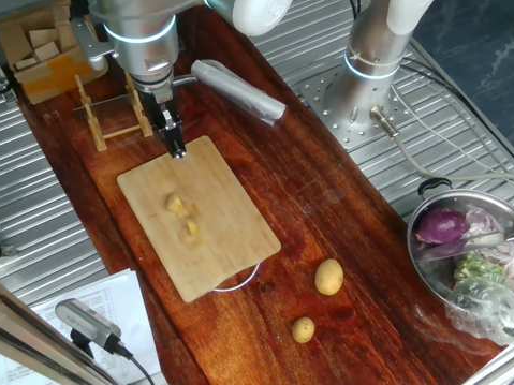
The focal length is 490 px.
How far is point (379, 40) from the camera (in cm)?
98.8
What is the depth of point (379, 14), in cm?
94.3
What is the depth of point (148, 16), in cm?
64.2
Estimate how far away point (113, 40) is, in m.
0.69
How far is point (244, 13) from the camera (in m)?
0.61
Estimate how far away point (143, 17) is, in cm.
63.9
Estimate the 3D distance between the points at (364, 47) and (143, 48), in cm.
51.9
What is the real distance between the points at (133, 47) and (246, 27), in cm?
17.0
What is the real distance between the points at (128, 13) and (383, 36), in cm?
55.0
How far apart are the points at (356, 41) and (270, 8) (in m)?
0.46
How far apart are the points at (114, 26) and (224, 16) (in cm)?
14.8
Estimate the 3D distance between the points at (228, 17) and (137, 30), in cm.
12.2
